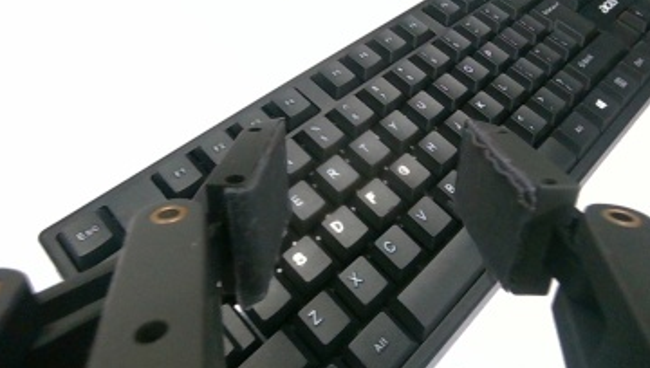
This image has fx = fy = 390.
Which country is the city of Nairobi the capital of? Nairobi is the capital of Kenya.
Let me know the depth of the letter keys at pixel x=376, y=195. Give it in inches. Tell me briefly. The letter keys at pixel x=376, y=195 sits about 6.1 inches away.
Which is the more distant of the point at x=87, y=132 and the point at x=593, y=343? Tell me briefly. That's the point at x=87, y=132.
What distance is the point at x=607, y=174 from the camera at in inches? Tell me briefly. The depth is 7.5 inches.
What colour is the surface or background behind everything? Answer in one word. White
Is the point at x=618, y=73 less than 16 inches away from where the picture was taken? Yes.
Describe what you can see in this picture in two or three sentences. A black computer keyboard with pale lettering lies at an angle across a plain white background. Two dark gripper fingers reach in from the left and right sides, partly covering some of the keys.
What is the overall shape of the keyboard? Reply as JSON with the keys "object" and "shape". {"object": "keyboard", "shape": "rectangular"}
